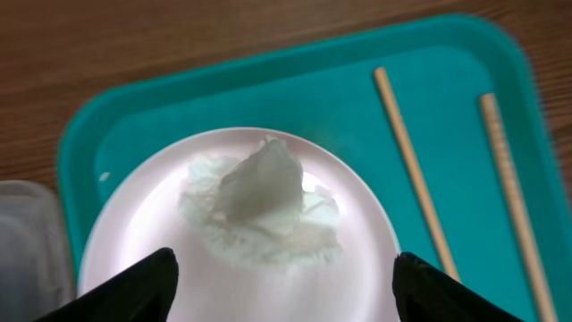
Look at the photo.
The depth of point <435, 98> is 200 mm.
Point <327, 249> is at a depth of 188 mm.
Along the camera's viewing axis, point <45, 217> is 182 mm out.
The 3D distance between point <161, 227> and point <327, 249> comes to 108 mm.
A string stretched from point <45, 217> to point <435, 98> would measure 269 mm.
The distance from the camera to point <410, 154> is 194 mm.
The range from the camera to point <369, 49> is 194 mm.
From the viewpoint of this photo, point <161, 227> is 186 mm away.
